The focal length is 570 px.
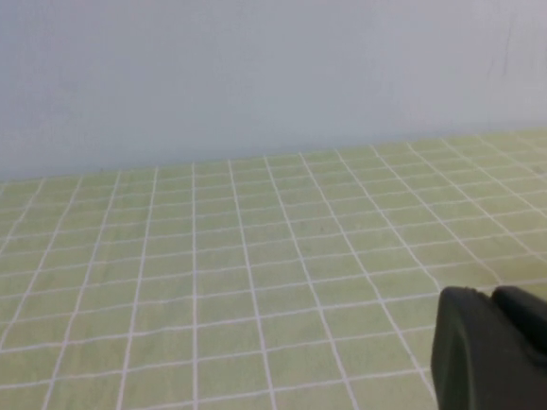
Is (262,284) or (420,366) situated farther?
(262,284)

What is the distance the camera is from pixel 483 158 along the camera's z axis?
0.725 metres

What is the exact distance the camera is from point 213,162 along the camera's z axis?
802 millimetres

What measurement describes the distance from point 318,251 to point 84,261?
229 millimetres

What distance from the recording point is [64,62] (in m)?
0.721

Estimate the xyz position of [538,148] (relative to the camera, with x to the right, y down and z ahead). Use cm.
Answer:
(33.5, -7.1, 73.7)

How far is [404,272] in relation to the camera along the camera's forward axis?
49.0 centimetres

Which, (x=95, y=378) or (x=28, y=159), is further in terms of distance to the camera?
(x=28, y=159)

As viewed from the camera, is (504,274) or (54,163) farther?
(54,163)

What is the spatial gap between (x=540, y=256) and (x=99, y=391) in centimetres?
37.2

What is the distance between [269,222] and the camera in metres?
0.605

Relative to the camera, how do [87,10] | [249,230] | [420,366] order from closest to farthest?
[420,366], [249,230], [87,10]

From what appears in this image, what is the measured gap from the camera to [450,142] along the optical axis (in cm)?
79.5

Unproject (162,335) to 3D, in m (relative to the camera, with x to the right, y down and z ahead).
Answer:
(-0.085, 0.100, 0.436)

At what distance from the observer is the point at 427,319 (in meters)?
0.426

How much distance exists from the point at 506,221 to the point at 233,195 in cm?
30.0

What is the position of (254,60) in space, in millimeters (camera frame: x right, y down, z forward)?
(-25, -188, 744)

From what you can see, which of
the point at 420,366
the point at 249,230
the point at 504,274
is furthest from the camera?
the point at 249,230

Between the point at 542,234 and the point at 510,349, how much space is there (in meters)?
0.487

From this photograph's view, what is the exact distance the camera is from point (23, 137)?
760 millimetres

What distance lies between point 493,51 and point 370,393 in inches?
22.36

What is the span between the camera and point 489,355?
3.50 inches

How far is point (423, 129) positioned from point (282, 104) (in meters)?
0.205
